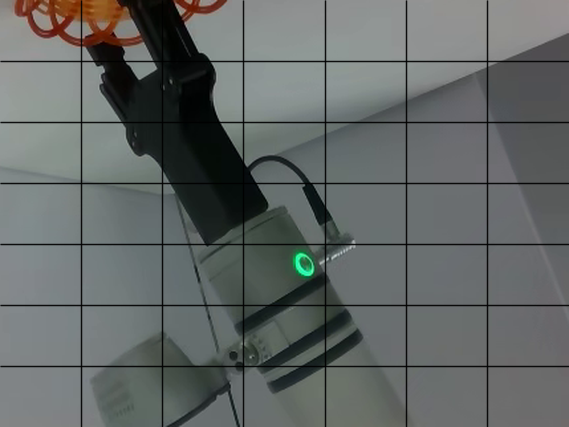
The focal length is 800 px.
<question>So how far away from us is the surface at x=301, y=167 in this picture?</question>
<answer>100.6 cm</answer>
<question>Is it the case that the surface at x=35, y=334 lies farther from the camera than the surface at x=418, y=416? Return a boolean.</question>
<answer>false</answer>
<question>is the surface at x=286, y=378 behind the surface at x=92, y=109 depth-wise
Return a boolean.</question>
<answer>false</answer>
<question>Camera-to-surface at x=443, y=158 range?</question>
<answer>94.1 cm</answer>
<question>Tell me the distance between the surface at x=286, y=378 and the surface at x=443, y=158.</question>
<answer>59.6 cm</answer>
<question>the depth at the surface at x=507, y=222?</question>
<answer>91.2 cm</answer>
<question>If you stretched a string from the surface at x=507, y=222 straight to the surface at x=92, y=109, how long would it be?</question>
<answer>48.0 cm</answer>
